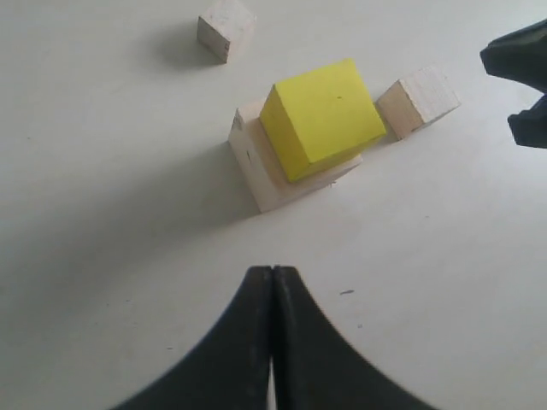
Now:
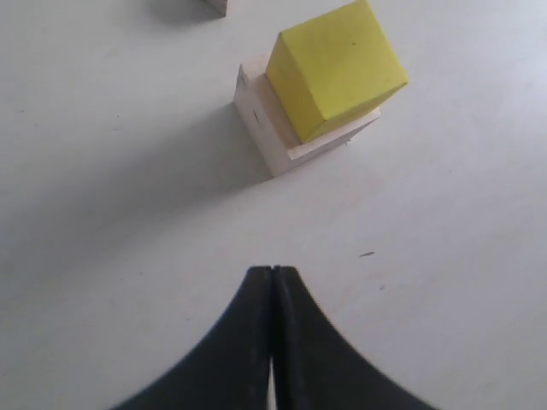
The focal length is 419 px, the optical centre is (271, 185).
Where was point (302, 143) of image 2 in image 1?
[290, 183]
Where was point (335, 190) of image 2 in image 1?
[319, 228]
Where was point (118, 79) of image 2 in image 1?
[122, 114]
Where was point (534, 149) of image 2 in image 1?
[506, 201]
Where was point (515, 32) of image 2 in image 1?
[490, 93]
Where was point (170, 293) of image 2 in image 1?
[155, 320]
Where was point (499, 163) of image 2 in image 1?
[473, 212]
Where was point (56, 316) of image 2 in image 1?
[42, 337]
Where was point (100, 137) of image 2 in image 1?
[100, 167]
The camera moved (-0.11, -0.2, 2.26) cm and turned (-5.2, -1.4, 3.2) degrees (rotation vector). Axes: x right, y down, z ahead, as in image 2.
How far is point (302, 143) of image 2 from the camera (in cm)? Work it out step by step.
In image 1: (290, 183)
Lens distortion: small
Corrected for the turn = (290, 183) rotated by (5.2, 1.4, -3.2) degrees = (299, 143)
Parallax in x = 299 - 302 = -3 px, too small to triangulate
Estimated depth ≈ 29.9 cm
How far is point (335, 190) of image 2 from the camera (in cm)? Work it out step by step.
In image 1: (319, 228)
Lens distortion: small
Corrected for the turn = (319, 228) rotated by (5.2, 1.4, -3.2) degrees = (330, 187)
Parallax in x = 330 - 335 = -5 px, too small to triangulate
Estimated depth ≈ 38.3 cm
